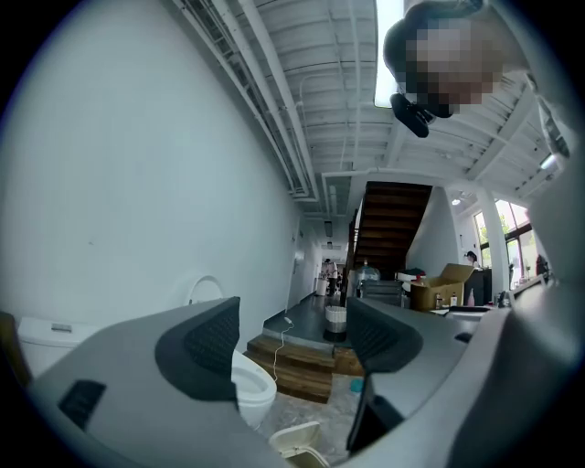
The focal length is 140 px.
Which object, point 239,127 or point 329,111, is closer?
point 239,127

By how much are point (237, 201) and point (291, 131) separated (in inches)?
41.40

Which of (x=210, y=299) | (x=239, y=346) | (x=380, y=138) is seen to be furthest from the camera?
(x=380, y=138)

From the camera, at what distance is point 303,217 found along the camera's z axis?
3230mm

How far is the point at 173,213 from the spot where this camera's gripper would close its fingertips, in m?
0.87

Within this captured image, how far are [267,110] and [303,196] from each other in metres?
1.57

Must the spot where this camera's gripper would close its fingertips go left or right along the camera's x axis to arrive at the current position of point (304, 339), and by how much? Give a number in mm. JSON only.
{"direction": "right", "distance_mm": 130}

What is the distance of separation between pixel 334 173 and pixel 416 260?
8.251 ft

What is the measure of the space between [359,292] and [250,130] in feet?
7.53

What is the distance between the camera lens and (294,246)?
2743 mm

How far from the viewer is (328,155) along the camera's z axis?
1835 mm

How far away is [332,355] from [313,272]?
139.87 inches

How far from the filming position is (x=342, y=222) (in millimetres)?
3566

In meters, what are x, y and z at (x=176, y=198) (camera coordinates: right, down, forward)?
(-0.667, -0.198, 0.640)

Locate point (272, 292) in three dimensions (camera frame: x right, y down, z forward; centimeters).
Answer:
(-29.6, 86.4, 188.4)

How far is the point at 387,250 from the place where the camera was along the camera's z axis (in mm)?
2756

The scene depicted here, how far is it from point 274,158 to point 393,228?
2.56m

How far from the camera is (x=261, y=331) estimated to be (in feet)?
5.17

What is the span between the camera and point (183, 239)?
0.70m

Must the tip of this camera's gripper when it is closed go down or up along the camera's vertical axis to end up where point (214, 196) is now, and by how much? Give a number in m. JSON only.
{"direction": "up", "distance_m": 0.325}

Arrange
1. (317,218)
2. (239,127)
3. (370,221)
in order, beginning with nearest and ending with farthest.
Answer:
(239,127) < (370,221) < (317,218)

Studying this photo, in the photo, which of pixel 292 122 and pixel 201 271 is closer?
pixel 201 271

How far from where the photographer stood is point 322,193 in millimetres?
2622

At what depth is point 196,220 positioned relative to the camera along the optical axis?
780mm

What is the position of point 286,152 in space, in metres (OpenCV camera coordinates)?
(-0.098, -1.164, 1.805)

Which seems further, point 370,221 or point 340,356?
point 370,221

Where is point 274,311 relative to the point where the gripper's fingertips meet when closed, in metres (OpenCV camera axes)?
(-0.296, 1.153, 1.840)
